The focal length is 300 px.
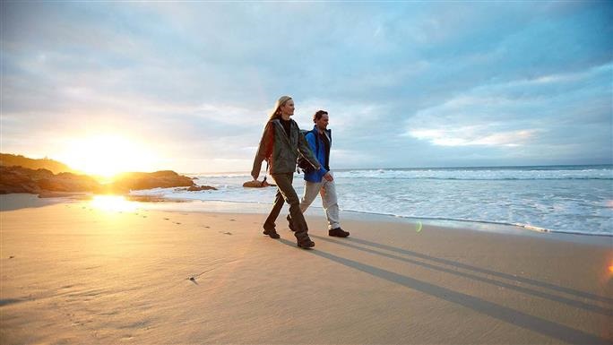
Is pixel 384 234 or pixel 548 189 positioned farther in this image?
pixel 548 189

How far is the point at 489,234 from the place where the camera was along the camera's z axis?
4.76 meters

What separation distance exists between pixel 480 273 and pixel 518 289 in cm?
43

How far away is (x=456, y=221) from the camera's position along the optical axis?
606cm

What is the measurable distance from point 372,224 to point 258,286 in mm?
3761

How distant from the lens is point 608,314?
6.68 feet

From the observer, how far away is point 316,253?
3756mm

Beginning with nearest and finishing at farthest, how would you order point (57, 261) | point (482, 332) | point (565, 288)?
point (482, 332) → point (565, 288) → point (57, 261)

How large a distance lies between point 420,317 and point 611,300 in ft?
5.11

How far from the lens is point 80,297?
2164 millimetres

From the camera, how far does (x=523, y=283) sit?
8.58ft

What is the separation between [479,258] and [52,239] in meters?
5.33

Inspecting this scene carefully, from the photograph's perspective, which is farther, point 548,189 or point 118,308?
point 548,189

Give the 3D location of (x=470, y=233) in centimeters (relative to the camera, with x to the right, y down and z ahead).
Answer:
(264, 99, 486)

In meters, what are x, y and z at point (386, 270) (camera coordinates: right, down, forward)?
(0.81, 0.98, 3.02)

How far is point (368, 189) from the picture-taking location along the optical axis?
14.6 metres

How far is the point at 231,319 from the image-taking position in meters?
1.92

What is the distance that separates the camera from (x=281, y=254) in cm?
365

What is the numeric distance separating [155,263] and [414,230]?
3987mm

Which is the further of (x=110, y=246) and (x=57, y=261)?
(x=110, y=246)

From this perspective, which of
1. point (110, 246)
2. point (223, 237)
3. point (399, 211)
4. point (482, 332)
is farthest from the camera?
point (399, 211)

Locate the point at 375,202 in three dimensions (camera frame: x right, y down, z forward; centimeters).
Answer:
(223, 95, 966)

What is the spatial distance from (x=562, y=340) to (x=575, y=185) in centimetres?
1628
